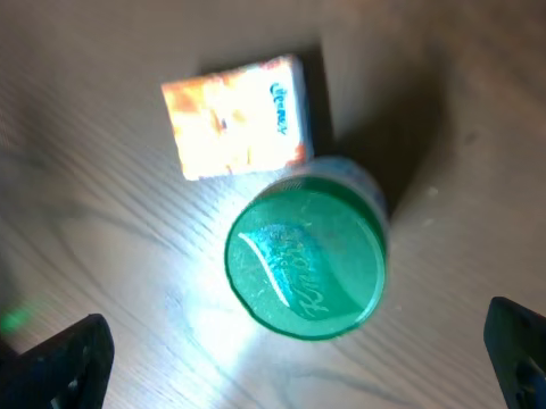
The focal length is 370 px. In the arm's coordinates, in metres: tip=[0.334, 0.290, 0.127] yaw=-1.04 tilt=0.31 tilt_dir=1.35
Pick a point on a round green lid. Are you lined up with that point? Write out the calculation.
Round green lid: at (306, 240)
Spot straight below the gripper: (320, 264)
Error right in the image ≈ -0.006 m
Error up in the image ≈ 0.010 m
Image right, in the arm's axes = (cos(yaw), sin(yaw)) = (cos(-1.04), sin(-1.04)) = (0.506, -0.862)
Image up, in the arm's axes = (-sin(yaw), cos(yaw)) = (0.862, 0.506)
Move = error right * image right + error up * image up = -0.006 * (0.506, -0.862) + 0.010 * (0.862, 0.506) = (0.006, 0.010) m
Target = tip + move = (0.334, 0.290) + (0.006, 0.010) = (0.340, 0.300) m
Distance to move = sqrt(0.006^2 + 0.010^2) = 0.012 m
Lined up (within 0.02 m)? 0.012 < 0.02, so yes
